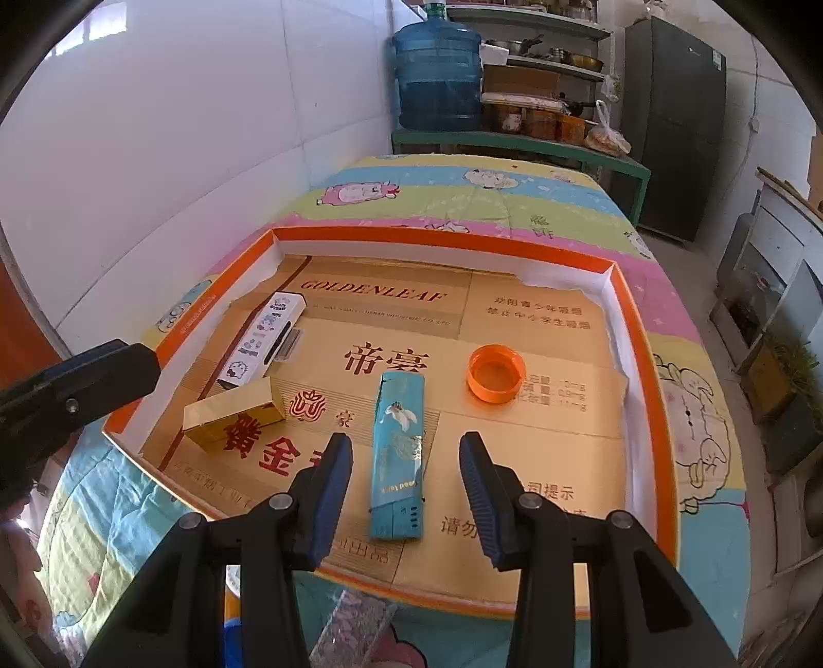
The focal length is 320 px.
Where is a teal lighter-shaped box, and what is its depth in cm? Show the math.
Position in the image: (398, 409)
Edge pixels: (373, 455), (421, 455)
Span in the image = 421 - 373 = 48 px
Real span: about 2.1 cm
Depth = focal length * real span / span in the image = 320 * 2.1 / 48 = 14.0 cm
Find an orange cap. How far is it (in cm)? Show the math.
Position in the image: (495, 372)
Edge pixels: (468, 361), (520, 385)
Span in the image = sqrt((520 - 468)^2 + (385 - 361)^2) = 57 px
Real span: about 3.0 cm
Depth = focal length * real span / span in the image = 320 * 3.0 / 57 = 16.8 cm
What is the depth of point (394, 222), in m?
0.32
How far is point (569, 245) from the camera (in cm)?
27.7
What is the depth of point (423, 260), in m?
0.25
